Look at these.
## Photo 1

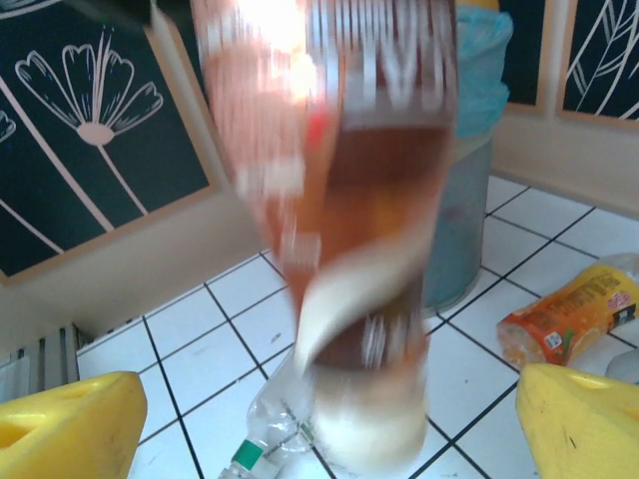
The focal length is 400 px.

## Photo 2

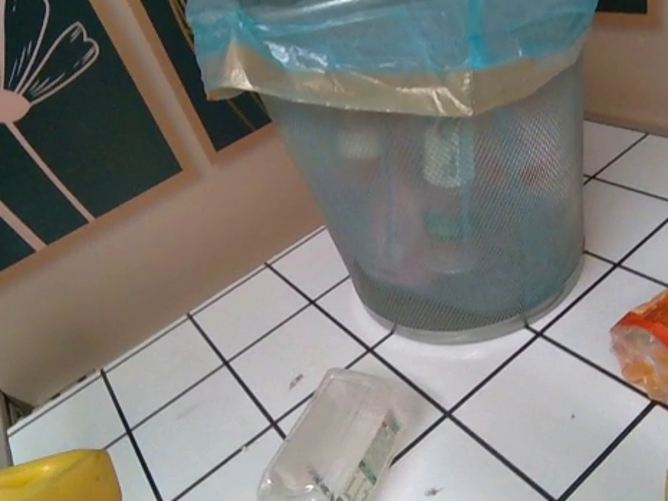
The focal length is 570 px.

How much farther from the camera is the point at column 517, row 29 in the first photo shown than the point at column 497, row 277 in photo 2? 0.164 m.
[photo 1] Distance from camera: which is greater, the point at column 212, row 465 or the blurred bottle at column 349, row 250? The point at column 212, row 465.
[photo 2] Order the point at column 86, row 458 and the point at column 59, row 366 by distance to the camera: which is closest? The point at column 86, row 458.
